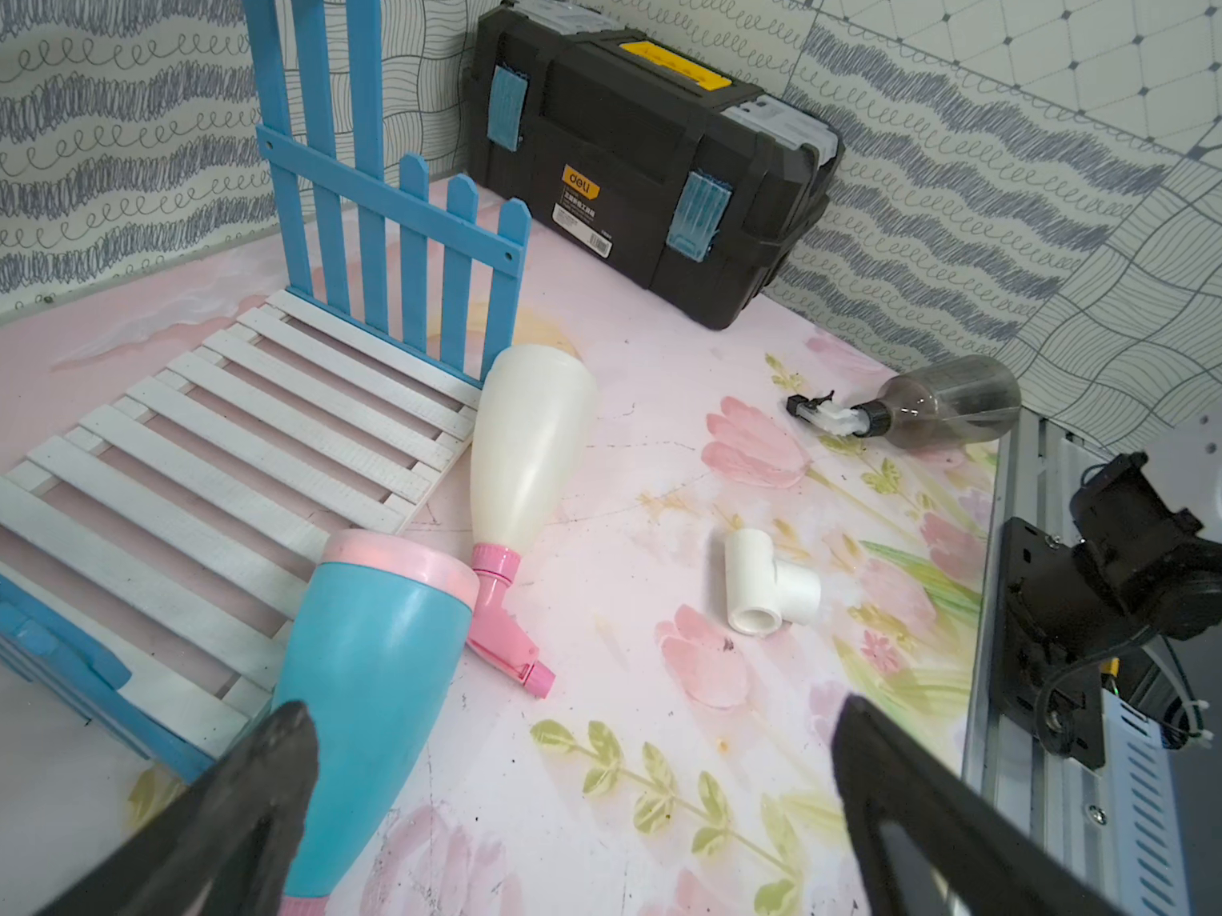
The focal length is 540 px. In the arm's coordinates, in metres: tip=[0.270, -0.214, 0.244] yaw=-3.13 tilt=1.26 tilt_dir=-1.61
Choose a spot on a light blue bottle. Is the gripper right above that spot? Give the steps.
Light blue bottle: at (384, 618)
Spot straight below the gripper: (494, 902)
Error right in the picture ~ -0.064 m
Error up in the picture ~ 0.084 m
Picture right, in the arm's axes = (cos(yaw), sin(yaw)) = (cos(-3.13), sin(-3.13)) = (-1.000, -0.012)
Picture up, in the arm's axes = (-sin(yaw), cos(yaw)) = (0.012, -1.000)
Move = error right * picture right + error up * picture up = -0.064 * (-1.000, -0.012) + 0.084 * (0.012, -1.000) = (0.065, -0.083) m
Goal = tip + move = (0.270, -0.214) + (0.065, -0.083) = (0.335, -0.297) m
Distance to move = sqrt(0.065**2 + (-0.083)**2) = 0.105 m
Lined up (within 0.02 m)? 0.105 >= 0.02, so no
